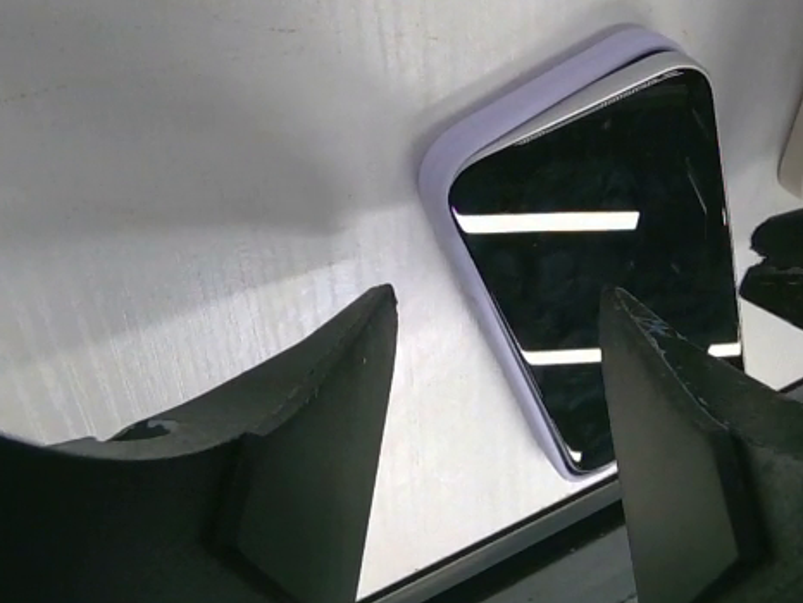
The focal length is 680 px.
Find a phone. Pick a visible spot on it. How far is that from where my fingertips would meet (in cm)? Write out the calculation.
Where the fingertips would meet: pixel (495, 300), depth ≈ 14.9 cm
Phone: pixel (586, 193), depth ≈ 16.6 cm
Ahead = object depth - fingertip depth = 16.6 - 14.9 = 1.7 cm
Right of the fingertips ≈ 2.2 cm
Down from the fingertips ≈ -2.4 cm
Distance = √(ahead² + right² + down²) = √(1.7² + 2.2² + (-2.4)²) = 3.7 cm
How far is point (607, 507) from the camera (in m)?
0.29
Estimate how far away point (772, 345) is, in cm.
29.0
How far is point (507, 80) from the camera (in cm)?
15.7
